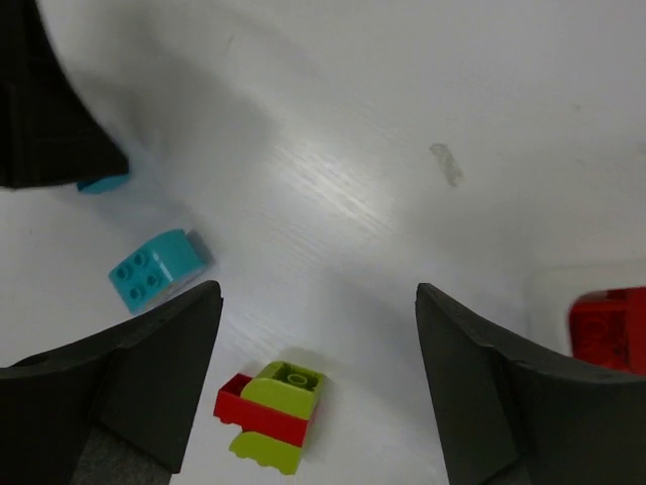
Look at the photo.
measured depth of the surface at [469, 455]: 3.5 in
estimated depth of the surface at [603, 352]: 8.6 in
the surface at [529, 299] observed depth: 9.8 in
